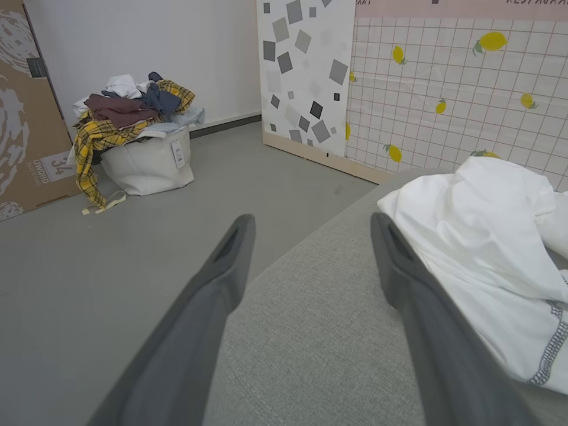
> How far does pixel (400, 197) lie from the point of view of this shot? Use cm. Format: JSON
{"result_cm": 34.5}
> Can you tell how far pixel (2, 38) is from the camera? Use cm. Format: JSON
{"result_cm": 92.3}
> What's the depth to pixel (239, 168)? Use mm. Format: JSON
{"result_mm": 1491}
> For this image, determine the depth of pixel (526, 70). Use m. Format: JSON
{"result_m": 0.754}
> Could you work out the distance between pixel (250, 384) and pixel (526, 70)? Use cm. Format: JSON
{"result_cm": 103.1}
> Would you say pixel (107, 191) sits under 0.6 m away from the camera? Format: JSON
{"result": false}
